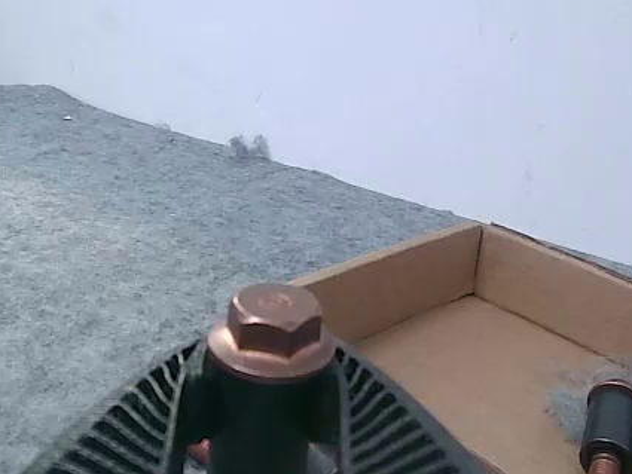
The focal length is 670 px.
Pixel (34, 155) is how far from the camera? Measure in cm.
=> 49.8 centimetres
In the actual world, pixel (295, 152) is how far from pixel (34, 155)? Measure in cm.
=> 19.6 centimetres
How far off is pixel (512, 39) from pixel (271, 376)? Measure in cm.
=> 36.3 centimetres
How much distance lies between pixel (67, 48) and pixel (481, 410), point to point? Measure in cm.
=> 54.6 centimetres
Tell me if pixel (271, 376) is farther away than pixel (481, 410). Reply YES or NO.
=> NO
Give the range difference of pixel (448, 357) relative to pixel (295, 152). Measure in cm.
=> -22.8 centimetres
